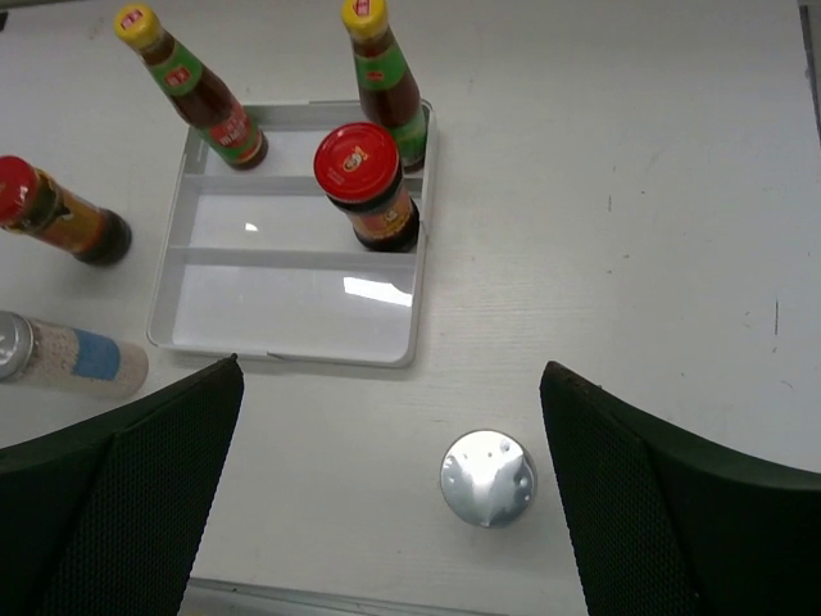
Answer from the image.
The red-lidded jar located at (x=357, y=170) or the white stepped tray, which one's closer?
red-lidded jar

What's the range from the camera to the sauce bottle located at (x=198, y=93), in cm? No need to be exact.
45

How wide do my fingers need to spread to hold the red-lidded jar located at (x=357, y=170), in cm? No need to be exact.
6

Find the distance between the white stepped tray located at (x=270, y=276) and the red-lidded jar located at (x=357, y=170). (in cm) No need to be exact.
19

